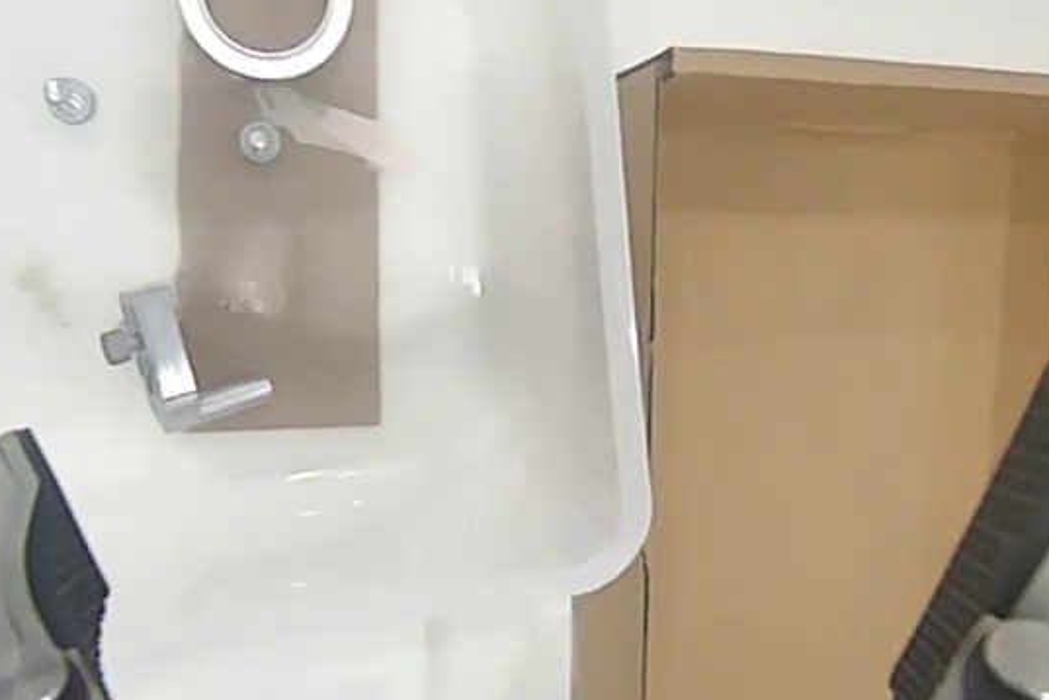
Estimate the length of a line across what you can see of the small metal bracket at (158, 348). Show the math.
True span: about 4.5 cm
Endpoints: (120, 310), (227, 415)
Span in the image = sqrt((227 - 120)^2 + (415 - 310)^2) = 150 px
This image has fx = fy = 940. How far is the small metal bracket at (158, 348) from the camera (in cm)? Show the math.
Depth = focal length * true span / span in the image = 940 * 4.5 / 150 = 28.2 cm
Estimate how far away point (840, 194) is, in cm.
33.6
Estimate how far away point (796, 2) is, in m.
0.331
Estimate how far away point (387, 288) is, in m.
0.306
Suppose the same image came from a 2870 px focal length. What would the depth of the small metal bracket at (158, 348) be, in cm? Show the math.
Depth = focal length * true span / span in the image = 2870 * 4.5 / 150 = 86.1 cm
